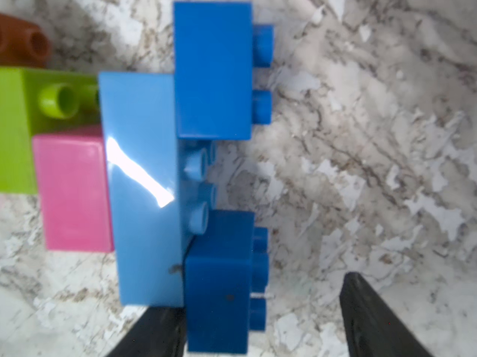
Need to align with the lime green brick near (x=9, y=104): what's my horizontal and vertical correction? Roughly is fine.
To aim the arm at the lime green brick near (x=9, y=104), jog it 6 centimeters left and 7 centimeters up.
In image terms, is the blue brick near (x=226, y=258) left of the end effector? Reply YES or NO.
YES.
Sideways move to line up with the lego near (x=69, y=153), please. Roughly is fine.
Compared with the fingertips, the lego near (x=69, y=153) sits off to the side by 5 centimeters left.
Given the wrist camera frame, should the end effector be moved up or down to point directly at the lego near (x=69, y=153)?
In the camera picture, the vertical way to aim at the lego near (x=69, y=153) is up.
